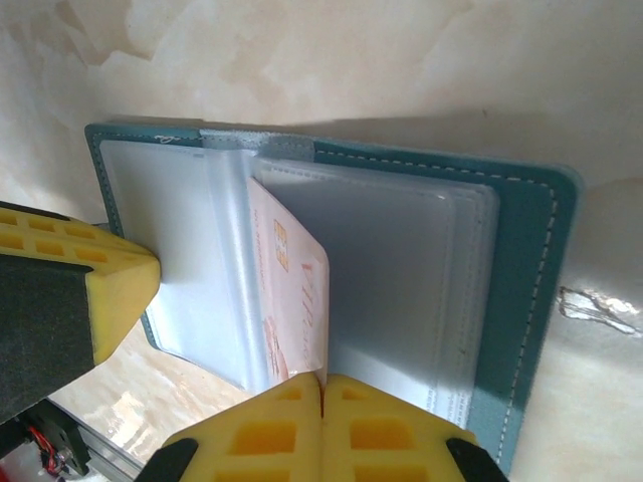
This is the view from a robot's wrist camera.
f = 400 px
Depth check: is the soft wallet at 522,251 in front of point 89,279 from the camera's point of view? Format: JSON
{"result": true}
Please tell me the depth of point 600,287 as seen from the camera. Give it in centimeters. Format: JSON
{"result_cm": 8}
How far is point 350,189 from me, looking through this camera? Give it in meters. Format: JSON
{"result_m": 0.10}
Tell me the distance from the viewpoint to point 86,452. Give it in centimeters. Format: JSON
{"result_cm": 35}
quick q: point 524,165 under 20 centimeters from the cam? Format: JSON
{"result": true}
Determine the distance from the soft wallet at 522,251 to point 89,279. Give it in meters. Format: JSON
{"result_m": 0.12}
